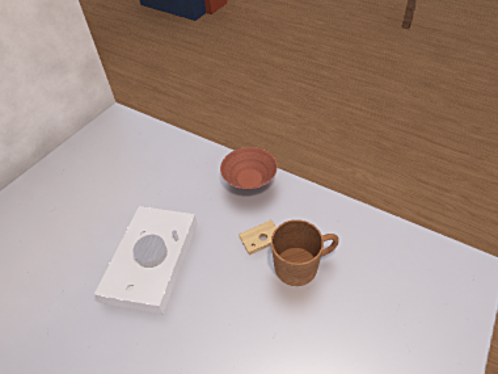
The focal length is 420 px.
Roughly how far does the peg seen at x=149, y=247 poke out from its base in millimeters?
~20 mm
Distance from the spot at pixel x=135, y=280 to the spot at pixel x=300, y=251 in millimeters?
~266 mm
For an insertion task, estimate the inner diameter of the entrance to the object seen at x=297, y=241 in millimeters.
~75 mm
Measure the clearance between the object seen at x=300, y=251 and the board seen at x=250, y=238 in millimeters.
~19 mm
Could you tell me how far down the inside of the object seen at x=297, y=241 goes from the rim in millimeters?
~72 mm
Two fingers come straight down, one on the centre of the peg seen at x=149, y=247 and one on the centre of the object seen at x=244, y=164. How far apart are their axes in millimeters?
~236 mm
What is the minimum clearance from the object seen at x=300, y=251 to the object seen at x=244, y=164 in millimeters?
~115 mm
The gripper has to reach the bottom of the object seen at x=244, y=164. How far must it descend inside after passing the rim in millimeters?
~33 mm
